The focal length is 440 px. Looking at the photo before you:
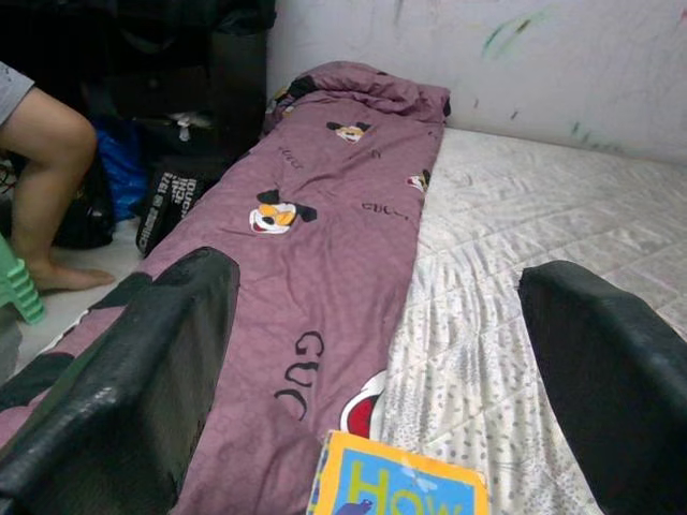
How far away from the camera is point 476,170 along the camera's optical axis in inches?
43.90

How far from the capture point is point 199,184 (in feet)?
3.757

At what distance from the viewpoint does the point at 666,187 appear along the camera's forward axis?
1149mm

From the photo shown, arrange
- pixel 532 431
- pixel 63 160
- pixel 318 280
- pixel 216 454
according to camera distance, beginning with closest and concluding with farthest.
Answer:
pixel 216 454 < pixel 532 431 < pixel 318 280 < pixel 63 160

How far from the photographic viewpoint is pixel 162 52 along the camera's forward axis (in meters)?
1.048

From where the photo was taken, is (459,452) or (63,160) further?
(63,160)

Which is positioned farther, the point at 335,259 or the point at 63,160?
the point at 63,160

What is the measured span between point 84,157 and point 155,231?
0.269 meters

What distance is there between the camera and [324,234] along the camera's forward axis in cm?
77.0

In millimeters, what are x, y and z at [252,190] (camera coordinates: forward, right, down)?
(877, -185, -124)

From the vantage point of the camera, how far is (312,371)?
1.670 ft

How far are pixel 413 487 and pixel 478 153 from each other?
981 mm

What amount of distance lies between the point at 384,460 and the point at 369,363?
0.119 metres

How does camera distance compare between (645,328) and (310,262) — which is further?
(310,262)

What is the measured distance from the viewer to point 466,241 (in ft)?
2.703

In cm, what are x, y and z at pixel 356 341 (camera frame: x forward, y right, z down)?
(55.6, 1.5, 11.4)

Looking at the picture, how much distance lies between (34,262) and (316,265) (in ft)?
2.542

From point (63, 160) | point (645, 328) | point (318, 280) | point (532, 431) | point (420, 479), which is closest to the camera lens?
point (645, 328)

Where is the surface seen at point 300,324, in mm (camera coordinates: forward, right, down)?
(578, -59, 95)

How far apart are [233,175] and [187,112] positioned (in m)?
0.352

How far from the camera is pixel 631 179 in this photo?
116.7 cm

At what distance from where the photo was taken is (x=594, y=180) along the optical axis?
1.140 metres

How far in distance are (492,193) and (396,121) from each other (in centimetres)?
38.4
